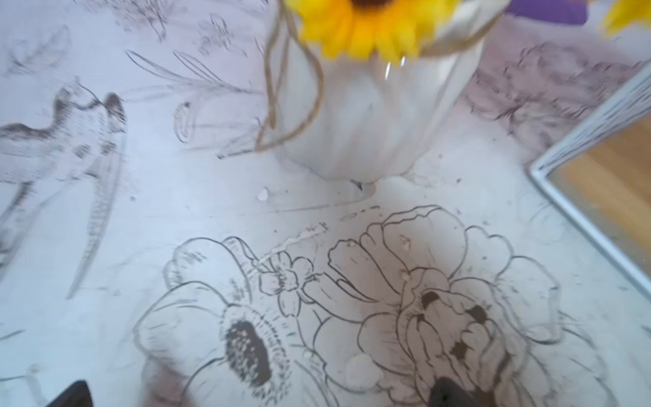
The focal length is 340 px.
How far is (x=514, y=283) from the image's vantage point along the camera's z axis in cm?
16.1

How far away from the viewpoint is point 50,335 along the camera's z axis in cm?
11.1

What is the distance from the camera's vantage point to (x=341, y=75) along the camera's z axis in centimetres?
12.2

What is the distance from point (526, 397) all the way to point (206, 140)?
0.542ft

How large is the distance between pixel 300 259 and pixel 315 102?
6.0 cm

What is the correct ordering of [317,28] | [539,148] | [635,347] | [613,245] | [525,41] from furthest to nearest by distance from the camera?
[525,41]
[539,148]
[613,245]
[635,347]
[317,28]

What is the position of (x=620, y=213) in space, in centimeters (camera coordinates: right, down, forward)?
(12.7, 0.4, 17.9)

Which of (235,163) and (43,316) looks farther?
(235,163)

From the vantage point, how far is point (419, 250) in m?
0.161

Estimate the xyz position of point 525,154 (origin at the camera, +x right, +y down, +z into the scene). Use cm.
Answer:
(10.1, -2.4, 20.2)

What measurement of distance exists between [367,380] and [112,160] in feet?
0.475

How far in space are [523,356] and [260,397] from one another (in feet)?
0.329

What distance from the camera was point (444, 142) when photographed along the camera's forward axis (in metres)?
0.197

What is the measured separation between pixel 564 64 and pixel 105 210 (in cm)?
28.2

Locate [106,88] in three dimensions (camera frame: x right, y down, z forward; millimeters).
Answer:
(-124, -61, 174)

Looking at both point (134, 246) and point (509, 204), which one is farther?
point (509, 204)

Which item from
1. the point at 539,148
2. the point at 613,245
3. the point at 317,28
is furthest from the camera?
the point at 539,148

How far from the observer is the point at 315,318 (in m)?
0.135

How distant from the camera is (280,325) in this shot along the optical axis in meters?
0.131

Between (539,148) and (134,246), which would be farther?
(539,148)

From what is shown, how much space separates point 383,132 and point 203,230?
0.084 metres

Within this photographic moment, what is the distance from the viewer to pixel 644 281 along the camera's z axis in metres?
0.173

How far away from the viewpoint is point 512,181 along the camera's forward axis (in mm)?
191
